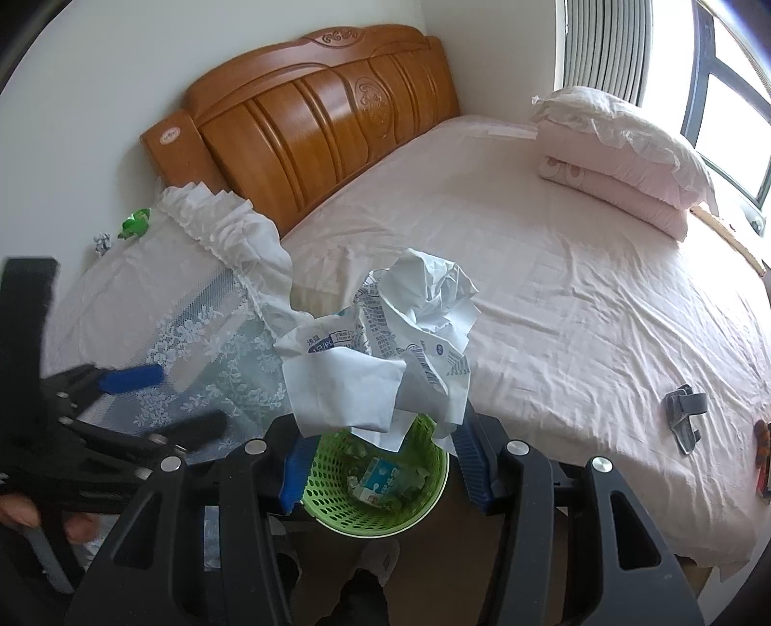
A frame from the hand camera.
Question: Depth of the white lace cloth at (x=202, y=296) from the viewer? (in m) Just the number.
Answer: 0.319

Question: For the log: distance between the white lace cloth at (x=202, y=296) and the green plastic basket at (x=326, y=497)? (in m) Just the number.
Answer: 0.424

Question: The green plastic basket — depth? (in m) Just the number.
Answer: 0.488

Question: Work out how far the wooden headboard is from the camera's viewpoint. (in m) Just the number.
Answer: 0.706

